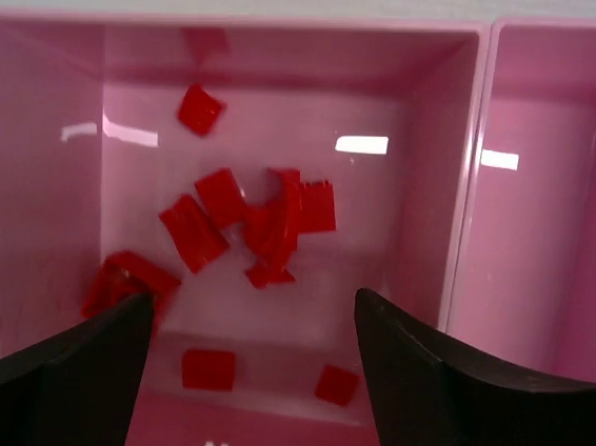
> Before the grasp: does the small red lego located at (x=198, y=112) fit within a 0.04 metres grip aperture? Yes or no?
yes
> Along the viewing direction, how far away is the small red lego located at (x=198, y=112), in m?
0.186 metres
